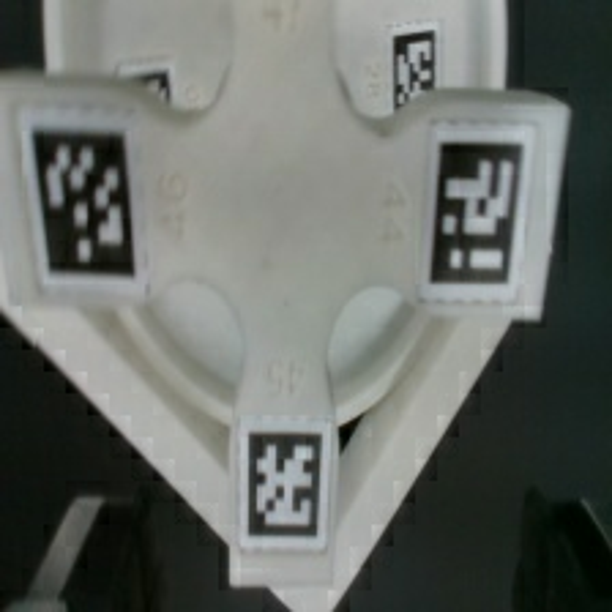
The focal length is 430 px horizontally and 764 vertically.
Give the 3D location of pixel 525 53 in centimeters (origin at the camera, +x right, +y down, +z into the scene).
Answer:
(10.5, -6.8, 21.1)

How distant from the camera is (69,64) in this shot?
190mm

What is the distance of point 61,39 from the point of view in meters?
0.186

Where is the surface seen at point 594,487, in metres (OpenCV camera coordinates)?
(0.178, 0.066, 0.271)

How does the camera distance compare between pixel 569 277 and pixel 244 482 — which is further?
pixel 569 277

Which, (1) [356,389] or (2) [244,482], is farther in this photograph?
(1) [356,389]

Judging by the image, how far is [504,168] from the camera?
3.90 inches

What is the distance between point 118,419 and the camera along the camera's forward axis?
0.208 meters

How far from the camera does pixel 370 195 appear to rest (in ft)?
0.324

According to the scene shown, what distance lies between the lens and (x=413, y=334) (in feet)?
0.732

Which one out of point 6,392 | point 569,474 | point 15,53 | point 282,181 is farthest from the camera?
point 569,474

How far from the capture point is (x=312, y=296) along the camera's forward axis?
0.340 feet

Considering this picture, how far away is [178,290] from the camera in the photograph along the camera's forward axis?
21.8 centimetres

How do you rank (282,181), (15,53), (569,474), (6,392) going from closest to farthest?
(282,181) → (15,53) → (6,392) → (569,474)

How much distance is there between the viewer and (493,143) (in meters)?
0.098

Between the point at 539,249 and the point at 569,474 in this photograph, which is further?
the point at 569,474

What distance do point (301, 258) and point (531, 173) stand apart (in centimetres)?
5.4

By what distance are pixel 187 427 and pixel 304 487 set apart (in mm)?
113

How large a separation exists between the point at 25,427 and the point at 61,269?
0.579 feet

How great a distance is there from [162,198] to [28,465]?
0.203 metres

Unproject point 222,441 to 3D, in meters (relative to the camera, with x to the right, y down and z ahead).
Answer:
(-0.045, 0.040, 0.221)

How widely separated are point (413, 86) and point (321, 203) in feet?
0.417
